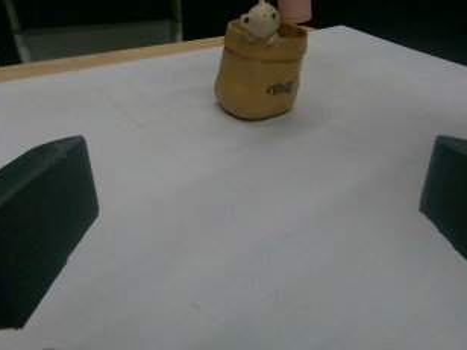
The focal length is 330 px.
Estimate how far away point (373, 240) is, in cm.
20.9
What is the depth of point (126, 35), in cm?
169.2
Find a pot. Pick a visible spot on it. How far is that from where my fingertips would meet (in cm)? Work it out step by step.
Where the fingertips would meet: pixel (257, 154), depth: about 10.8 cm
Pot: pixel (260, 70), depth: about 28.9 cm
Forward = object depth - fingertip depth = 28.9 - 10.8 = 18.1 cm
Right of the fingertips: about 1.0 cm
Down from the fingertips: about -8.2 cm
Straight-line distance = sqrt(forward^2 + right^2 + down^2) = sqrt(18.1^2 + 1.0^2 + (-8.2)^2) = 19.9 cm
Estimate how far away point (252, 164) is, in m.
0.261
